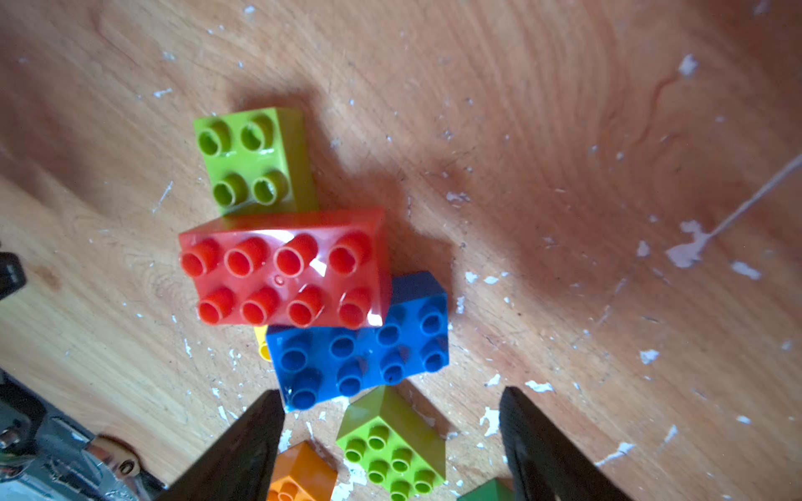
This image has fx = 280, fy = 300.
Based on this camera view, which vertical direction (up or down) moves the gripper away from the lime brick seen at (252,145)? Answer in JSON. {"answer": "down"}
To reach the blue lego brick seen at (330,362), which vertical direction in the picture must the lime brick seen at (252,145) travel? Answer in JSON. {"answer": "down"}
Gripper needs to line up with the blue lego brick seen at (330,362). Right or left? Answer in JSON. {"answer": "left"}
Which horizontal direction should the lime brick seen at (252,145) be moved so that it is in the centre of the image, not off to one side? Answer in JSON. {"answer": "right"}
